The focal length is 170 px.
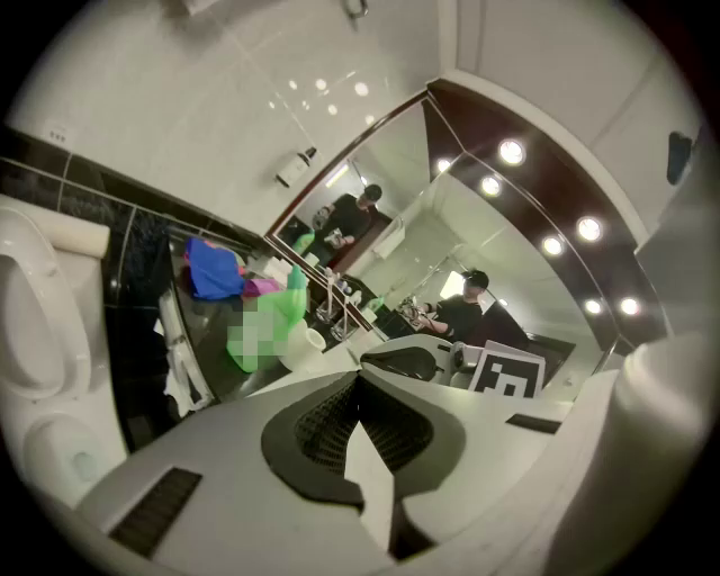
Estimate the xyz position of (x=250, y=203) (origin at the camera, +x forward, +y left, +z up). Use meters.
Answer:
(0.505, 0.374, 0.289)

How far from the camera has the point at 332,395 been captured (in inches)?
2.78

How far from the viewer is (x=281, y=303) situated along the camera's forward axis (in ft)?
0.860

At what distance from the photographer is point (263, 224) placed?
0.611 metres

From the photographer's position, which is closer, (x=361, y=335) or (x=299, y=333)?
(x=299, y=333)

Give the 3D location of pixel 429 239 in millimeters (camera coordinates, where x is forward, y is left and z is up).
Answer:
(2535, -1140, 739)

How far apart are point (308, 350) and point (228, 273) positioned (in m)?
0.302

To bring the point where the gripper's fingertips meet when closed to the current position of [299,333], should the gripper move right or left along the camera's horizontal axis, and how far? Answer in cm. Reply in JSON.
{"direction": "left", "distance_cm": 14.7}

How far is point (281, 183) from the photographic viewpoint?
19.36 inches

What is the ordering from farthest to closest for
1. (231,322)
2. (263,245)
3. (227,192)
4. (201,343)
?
(263,245) > (227,192) > (231,322) > (201,343)

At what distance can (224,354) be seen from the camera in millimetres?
280

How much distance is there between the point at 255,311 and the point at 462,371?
1.031 ft

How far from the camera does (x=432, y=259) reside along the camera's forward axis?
8.443 feet

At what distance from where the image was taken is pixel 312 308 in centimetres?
73.3

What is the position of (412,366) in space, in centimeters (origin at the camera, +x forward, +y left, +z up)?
(20.0, -7.0, -10.3)

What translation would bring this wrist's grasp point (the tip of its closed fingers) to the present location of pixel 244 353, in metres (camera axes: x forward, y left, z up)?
(0.167, 0.222, -0.077)

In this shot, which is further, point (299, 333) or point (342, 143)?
point (342, 143)

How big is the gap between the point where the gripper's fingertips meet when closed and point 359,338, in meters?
0.655

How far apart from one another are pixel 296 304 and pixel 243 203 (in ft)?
1.570

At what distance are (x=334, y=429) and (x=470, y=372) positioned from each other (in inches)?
6.08

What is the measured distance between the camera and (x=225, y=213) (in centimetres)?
46.3

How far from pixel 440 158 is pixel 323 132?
0.888 metres

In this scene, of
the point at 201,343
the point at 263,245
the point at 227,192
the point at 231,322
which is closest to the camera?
the point at 201,343

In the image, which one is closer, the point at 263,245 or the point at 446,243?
the point at 263,245

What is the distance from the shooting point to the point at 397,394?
0.066 meters

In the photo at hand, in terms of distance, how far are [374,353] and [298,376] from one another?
0.288m

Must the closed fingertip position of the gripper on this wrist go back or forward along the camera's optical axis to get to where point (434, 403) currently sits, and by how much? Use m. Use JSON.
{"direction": "back", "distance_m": 0.054}
